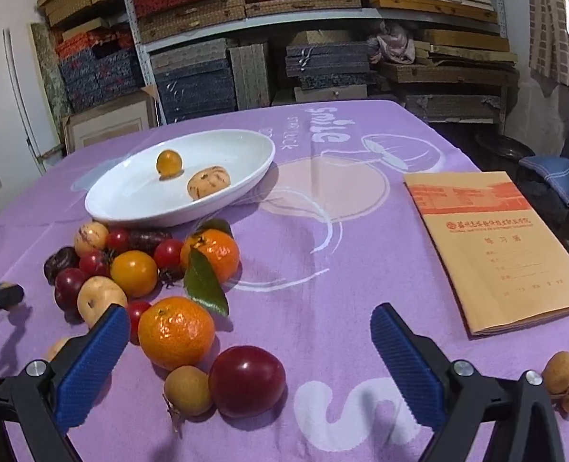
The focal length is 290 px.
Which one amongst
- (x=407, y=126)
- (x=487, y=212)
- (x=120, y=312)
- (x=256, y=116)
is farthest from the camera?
(x=256, y=116)

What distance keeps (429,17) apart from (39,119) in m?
2.117

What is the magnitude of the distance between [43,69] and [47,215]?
1.493m

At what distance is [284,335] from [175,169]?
293 mm

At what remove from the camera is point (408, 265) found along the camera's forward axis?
22.3 cm

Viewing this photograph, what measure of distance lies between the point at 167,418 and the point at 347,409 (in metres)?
0.104

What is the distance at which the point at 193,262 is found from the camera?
0.630 feet

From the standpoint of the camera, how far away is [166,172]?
379 mm

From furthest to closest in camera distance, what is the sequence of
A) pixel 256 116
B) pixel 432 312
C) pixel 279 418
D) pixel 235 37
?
pixel 235 37, pixel 256 116, pixel 432 312, pixel 279 418

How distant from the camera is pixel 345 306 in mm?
199

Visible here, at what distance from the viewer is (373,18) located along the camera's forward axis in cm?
107.3

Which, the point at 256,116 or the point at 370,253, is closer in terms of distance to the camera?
the point at 370,253

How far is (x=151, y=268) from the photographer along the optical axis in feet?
0.709

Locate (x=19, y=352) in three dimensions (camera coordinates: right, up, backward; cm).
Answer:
(-23.3, -11.4, -16.5)

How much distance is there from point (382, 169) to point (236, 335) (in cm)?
27.8

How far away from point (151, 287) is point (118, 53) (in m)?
1.598

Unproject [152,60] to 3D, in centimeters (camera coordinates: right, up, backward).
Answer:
(-65.1, 87.6, -119.8)

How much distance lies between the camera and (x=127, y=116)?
4.111 ft

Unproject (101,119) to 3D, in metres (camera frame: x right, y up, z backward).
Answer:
(-0.959, 0.600, -1.251)

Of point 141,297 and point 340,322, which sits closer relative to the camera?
point 340,322

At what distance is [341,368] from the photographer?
162mm

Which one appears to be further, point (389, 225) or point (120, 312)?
point (389, 225)

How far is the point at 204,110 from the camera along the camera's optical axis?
4.480ft
